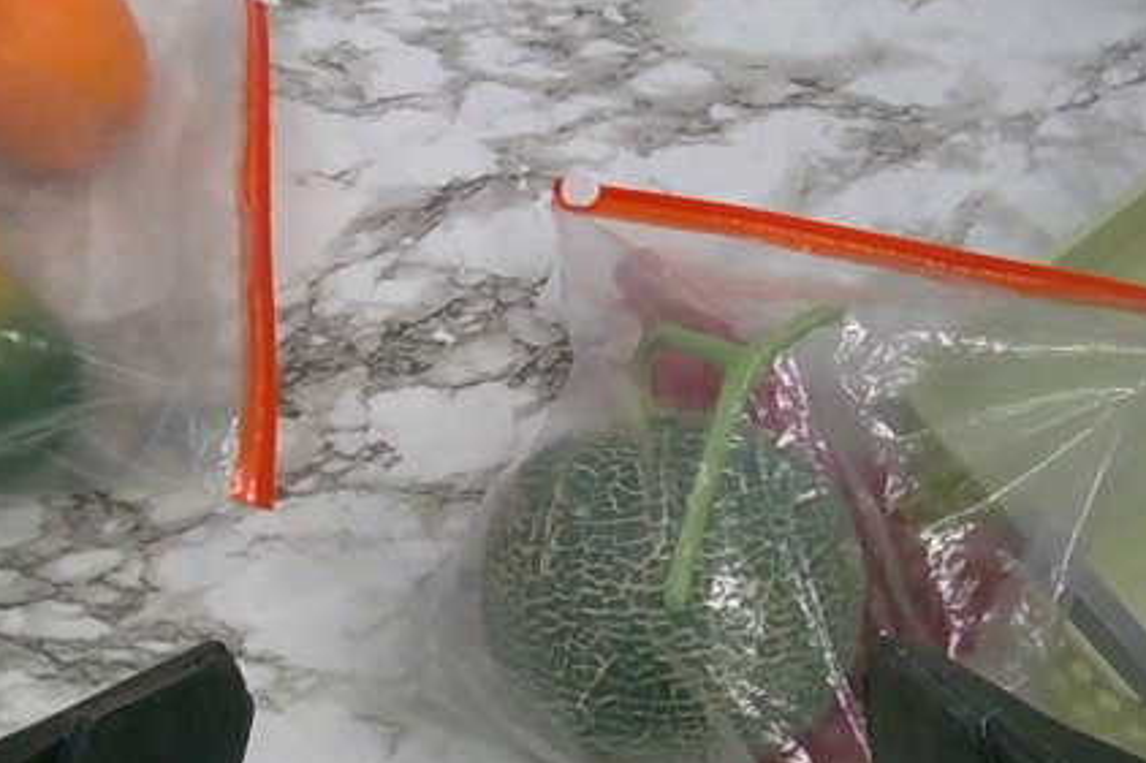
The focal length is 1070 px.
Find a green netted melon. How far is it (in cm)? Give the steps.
Location: (644, 685)
Opposite edges: (482, 594), (862, 594)
Span in the image = 862 - 482 = 380 px
Physical span ≈ 10.9 cm
Depth = focal length × physical span / span in the image = 1070 × 10.9 / 380 = 30.7 cm
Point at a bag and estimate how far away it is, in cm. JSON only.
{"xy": [1, 278], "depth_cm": 33.9}
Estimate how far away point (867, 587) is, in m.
0.29
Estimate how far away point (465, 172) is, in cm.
46.0
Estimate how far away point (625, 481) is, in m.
0.29
